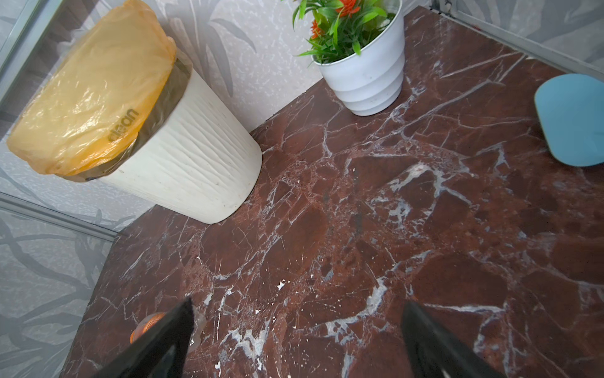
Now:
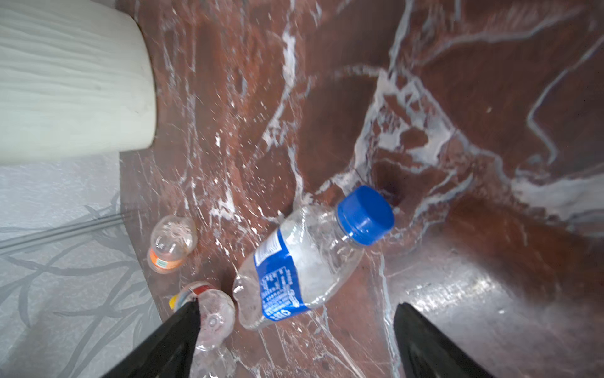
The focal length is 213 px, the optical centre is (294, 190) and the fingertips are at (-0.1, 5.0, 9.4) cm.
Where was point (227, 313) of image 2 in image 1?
out of view
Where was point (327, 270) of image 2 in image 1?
out of view
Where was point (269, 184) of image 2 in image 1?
[312, 365]
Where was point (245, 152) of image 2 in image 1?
[302, 319]
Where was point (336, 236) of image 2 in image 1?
out of view
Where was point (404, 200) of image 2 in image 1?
out of view
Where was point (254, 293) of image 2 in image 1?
out of view
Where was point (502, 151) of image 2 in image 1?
out of view
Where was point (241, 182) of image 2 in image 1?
[284, 338]
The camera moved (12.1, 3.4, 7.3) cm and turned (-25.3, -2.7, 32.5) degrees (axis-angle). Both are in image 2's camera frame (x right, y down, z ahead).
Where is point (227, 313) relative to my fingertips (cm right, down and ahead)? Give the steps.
Same point in image 1: out of view, so can't triangulate
Depth by eye ≈ 26.3 cm
Right of the camera ≈ -8.1 cm
Down from the camera ≈ 14.3 cm
Offset = (right, down, depth) − fingertips = (-8.1, 14.3, 26.3) − (-0.1, 5.0, 9.4) = (-8.0, 9.3, 16.9) cm
If I closed now, would that point be between the fingertips? no
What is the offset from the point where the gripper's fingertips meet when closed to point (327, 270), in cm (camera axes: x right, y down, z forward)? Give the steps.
Same point in image 1: out of view, so can't triangulate
Depth by eye ≈ 13.9 cm
Right of the camera ≈ 2.2 cm
Down from the camera ≈ 4.9 cm
Offset = (right, down, depth) − fingertips = (2.2, 4.9, 13.9) − (-0.1, 5.0, 9.4) = (2.3, -0.1, 4.5) cm
If I closed now, would that point be between the fingertips? no
